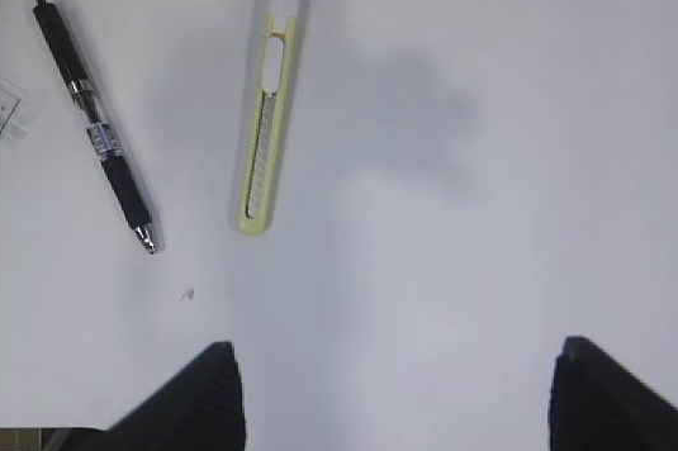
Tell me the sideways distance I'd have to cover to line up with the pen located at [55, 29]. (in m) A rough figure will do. It's 0.17 m to the left.
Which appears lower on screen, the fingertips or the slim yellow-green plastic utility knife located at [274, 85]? The fingertips are lower in the image.
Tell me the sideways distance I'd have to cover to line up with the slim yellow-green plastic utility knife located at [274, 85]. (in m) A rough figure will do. It's 0.06 m to the left.
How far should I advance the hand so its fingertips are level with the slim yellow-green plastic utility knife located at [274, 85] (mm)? Still 223 mm.
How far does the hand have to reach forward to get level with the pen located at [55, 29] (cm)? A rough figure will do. Roughly 24 cm.
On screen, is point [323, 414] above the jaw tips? No.
